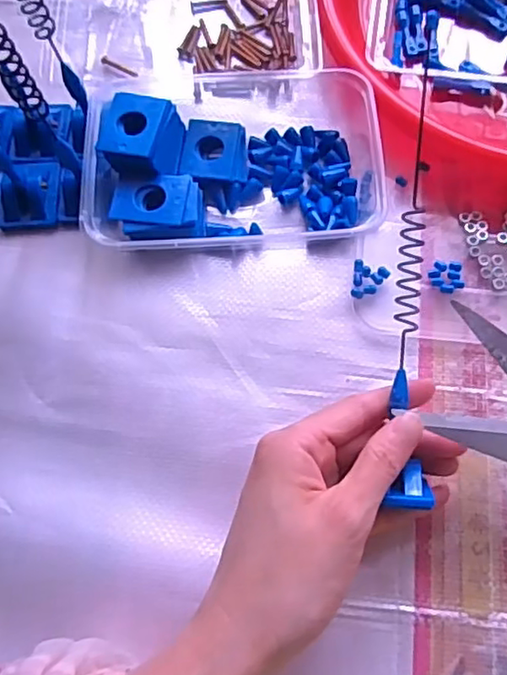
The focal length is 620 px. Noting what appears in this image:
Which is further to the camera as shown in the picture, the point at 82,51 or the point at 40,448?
the point at 82,51

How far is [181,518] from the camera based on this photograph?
0.321 m

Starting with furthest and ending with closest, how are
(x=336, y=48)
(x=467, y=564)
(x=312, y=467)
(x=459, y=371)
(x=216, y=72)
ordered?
(x=216, y=72), (x=336, y=48), (x=459, y=371), (x=467, y=564), (x=312, y=467)

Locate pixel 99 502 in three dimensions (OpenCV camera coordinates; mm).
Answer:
(-75, 82, 327)

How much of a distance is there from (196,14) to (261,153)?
13.5 centimetres

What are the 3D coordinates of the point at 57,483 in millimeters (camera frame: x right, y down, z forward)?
(-97, 73, 333)

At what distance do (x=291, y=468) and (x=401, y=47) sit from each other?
11.84 inches

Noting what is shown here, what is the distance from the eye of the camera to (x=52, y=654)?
0.269 m

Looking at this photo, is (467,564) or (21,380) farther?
(21,380)

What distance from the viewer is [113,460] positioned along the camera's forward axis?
33.6 cm

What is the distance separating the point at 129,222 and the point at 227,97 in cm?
12.1

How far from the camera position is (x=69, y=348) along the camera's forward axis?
357 millimetres

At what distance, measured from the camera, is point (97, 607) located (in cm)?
30.9

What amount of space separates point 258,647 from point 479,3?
416mm

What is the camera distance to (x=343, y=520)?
250 millimetres

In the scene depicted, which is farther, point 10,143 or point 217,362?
point 10,143

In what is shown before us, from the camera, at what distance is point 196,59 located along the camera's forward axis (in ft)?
1.391

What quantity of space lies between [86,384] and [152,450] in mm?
52

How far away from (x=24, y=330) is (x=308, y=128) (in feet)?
0.685

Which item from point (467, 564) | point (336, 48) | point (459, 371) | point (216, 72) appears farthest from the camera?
point (216, 72)

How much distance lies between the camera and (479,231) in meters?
0.354

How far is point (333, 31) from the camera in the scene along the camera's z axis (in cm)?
38.2

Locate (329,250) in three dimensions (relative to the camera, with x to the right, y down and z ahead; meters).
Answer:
(0.046, -0.053, 0.366)
